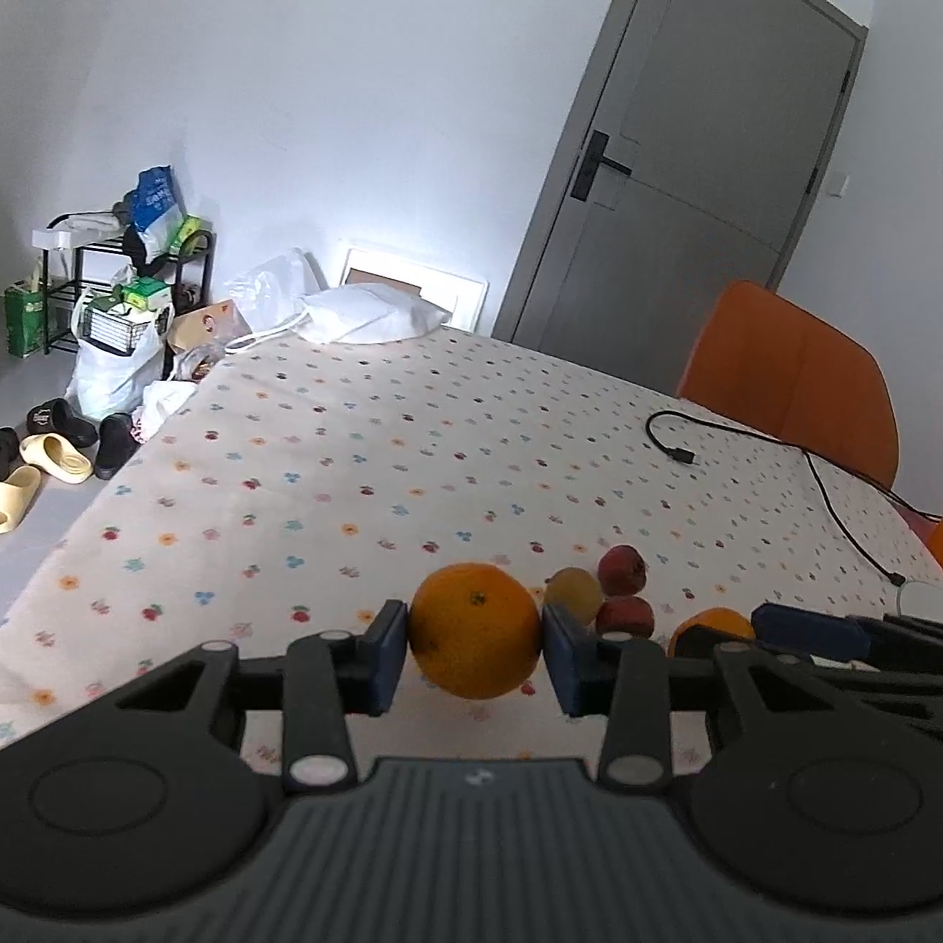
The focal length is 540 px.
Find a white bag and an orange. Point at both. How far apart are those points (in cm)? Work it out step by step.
White bag: at (107, 384), depth ≈ 125.8 cm
Orange: at (474, 623), depth ≈ 13.1 cm
Offset in the image plane ≈ 110.8 cm
Depth offset = 125.8 − 13.1 = 112.7 cm
Total distance = √(offset in the image plane² + depth offset²) = √(110.8² + 112.7²) = 158.0 cm
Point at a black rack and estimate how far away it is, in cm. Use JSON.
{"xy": [200, 244], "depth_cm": 145.3}
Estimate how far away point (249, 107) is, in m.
1.281
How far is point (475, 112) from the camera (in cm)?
134.0
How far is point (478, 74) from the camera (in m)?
1.268
